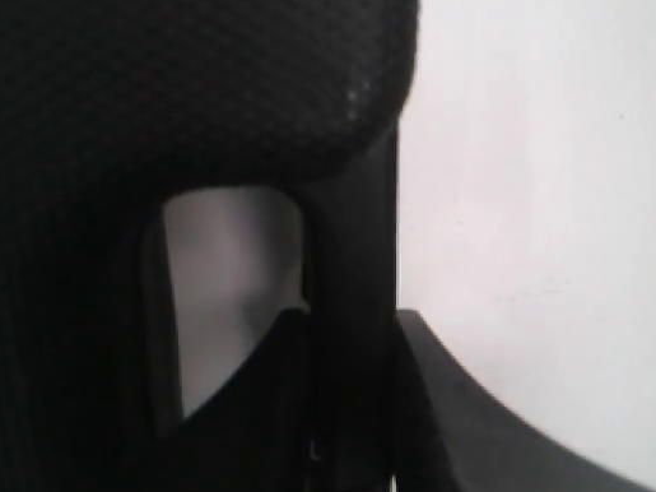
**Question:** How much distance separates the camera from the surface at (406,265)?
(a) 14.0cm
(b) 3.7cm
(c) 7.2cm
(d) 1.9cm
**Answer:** (a) 14.0cm

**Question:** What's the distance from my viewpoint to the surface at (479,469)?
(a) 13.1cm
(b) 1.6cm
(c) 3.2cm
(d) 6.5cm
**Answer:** (d) 6.5cm

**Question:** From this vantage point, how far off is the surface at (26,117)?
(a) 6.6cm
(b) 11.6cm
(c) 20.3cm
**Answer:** (a) 6.6cm

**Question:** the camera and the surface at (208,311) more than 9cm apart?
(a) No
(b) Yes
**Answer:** (b) Yes

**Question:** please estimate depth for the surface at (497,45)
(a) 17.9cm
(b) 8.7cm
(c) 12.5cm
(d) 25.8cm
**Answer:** (c) 12.5cm

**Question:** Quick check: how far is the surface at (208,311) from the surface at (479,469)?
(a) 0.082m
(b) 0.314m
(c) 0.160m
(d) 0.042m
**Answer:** (a) 0.082m

